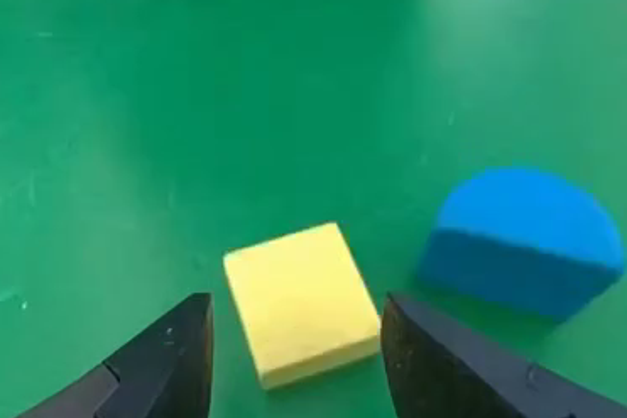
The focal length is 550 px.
Q: Taking the blue half-round block near (524, 249) as reference, does the yellow block near (311, 320) lie to the right or left of it in the picture?
A: left
Q: Which way, up or down in the image, would the yellow block near (311, 320) have to slide to end up at the blue half-round block near (524, 249)?
A: up
